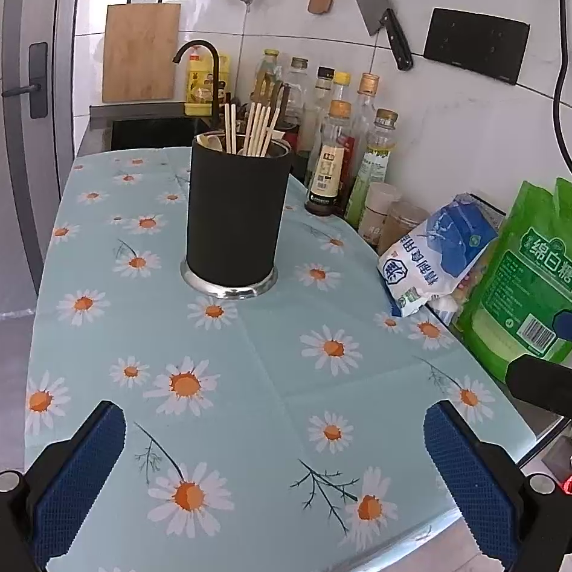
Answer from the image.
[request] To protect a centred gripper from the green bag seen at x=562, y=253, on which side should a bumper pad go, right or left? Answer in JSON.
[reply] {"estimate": "right"}
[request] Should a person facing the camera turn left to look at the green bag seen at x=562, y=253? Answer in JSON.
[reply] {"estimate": "yes"}
